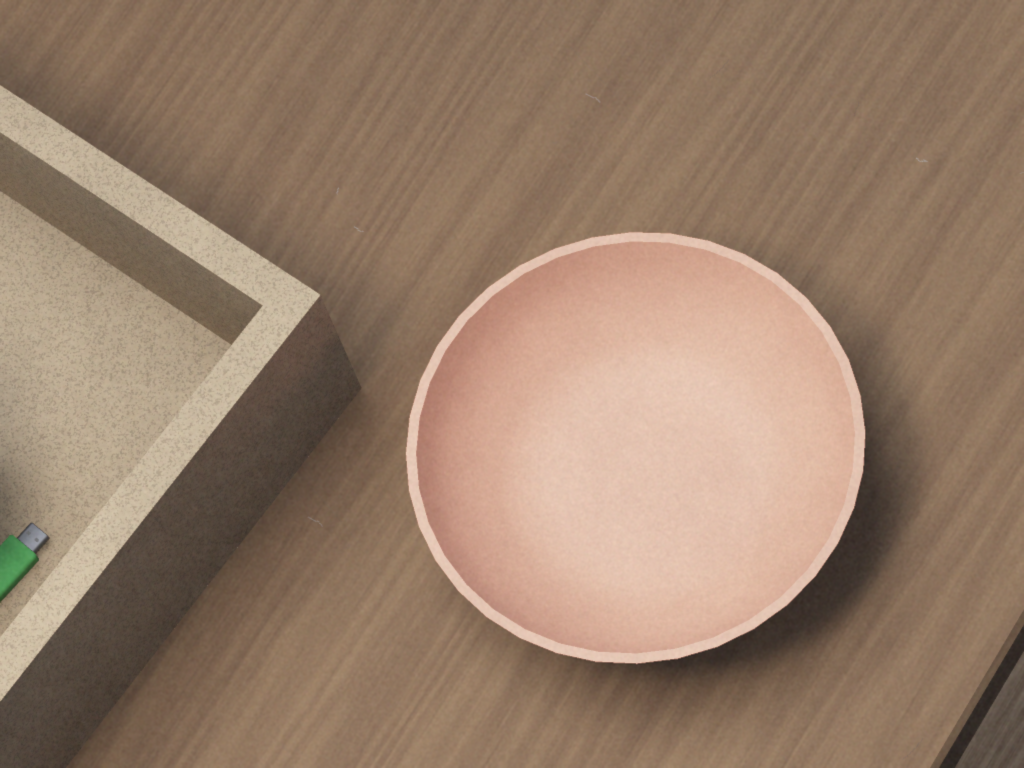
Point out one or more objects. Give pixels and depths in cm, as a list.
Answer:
- bowl [635,447]: 117.0 cm

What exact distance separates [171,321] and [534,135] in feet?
0.427

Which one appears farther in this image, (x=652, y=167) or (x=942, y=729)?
(x=652, y=167)

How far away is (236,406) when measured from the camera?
3.665ft

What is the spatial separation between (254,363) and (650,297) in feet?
0.432

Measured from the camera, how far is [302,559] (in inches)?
46.24

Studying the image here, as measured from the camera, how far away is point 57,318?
1212 millimetres

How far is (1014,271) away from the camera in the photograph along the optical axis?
3.871 feet

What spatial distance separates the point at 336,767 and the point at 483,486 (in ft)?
0.316

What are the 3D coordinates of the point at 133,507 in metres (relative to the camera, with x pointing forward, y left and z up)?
(1.107, 0.110, -0.036)

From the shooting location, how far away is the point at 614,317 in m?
1.176

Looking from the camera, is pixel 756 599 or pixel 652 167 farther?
pixel 652 167

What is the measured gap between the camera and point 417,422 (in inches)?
45.19

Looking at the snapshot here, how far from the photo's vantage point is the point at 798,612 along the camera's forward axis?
1148 mm

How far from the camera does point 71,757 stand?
1158mm

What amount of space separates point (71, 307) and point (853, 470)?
0.262m

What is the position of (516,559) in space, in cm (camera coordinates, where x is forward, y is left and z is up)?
(115.4, -0.1, -5.3)
